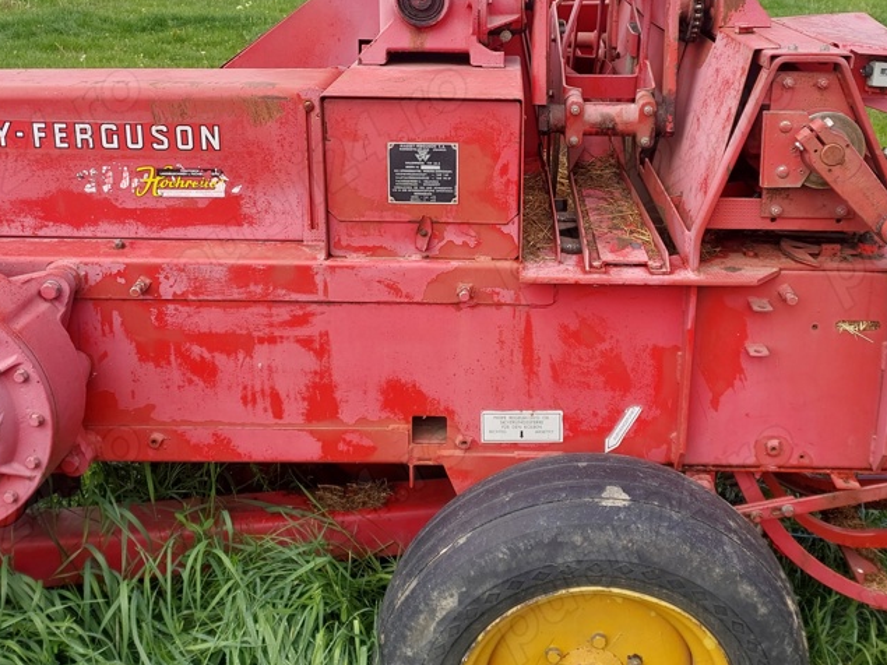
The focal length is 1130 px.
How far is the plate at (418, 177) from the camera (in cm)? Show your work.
Endpoints: (387, 173), (458, 173)
True span ≈ 11.1 cm
Span in the image = 458 - 387 = 71 px
Distance = focal length × true span / span in the image = 1130 × 11.1 / 71 = 176.7 cm
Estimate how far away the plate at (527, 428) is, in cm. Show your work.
Endpoints: (480, 426), (563, 426)
True span ≈ 13.6 cm
Span in the image = 563 - 480 = 83 px
Distance = focal length × true span / span in the image = 1130 × 13.6 / 83 = 185.2 cm
